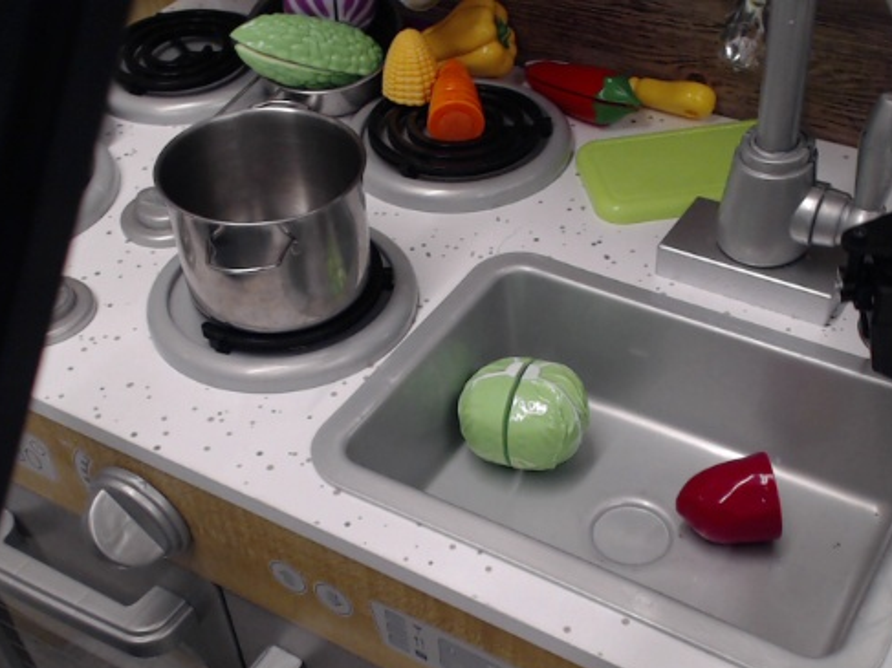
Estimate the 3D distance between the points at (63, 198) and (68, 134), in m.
0.009
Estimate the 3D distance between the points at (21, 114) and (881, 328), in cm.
35.3
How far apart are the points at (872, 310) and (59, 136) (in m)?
0.35
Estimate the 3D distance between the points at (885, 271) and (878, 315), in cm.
1.7
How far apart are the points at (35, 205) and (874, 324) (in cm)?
34.7
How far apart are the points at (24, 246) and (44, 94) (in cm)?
2.0
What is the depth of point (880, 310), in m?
0.42
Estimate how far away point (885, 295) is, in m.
0.41
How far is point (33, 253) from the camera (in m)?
0.15
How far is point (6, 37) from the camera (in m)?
0.13
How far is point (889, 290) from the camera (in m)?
0.41
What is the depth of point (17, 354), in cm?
15.2
